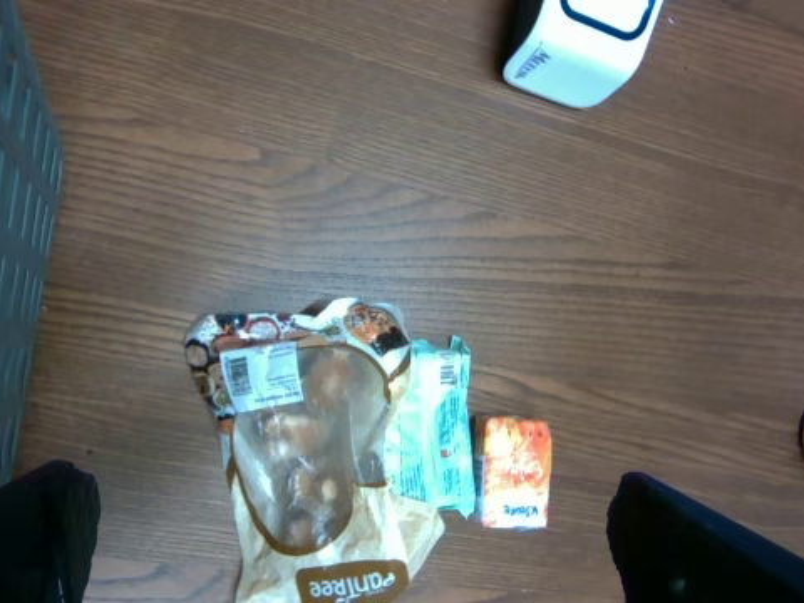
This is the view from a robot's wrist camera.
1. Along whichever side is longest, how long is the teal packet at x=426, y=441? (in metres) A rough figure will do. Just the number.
0.11
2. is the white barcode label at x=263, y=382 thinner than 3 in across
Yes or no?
Yes
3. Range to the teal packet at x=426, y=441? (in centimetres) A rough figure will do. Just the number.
37
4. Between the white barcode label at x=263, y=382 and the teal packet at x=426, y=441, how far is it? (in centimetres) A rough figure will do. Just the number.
12
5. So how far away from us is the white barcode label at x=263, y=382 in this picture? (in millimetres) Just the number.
340
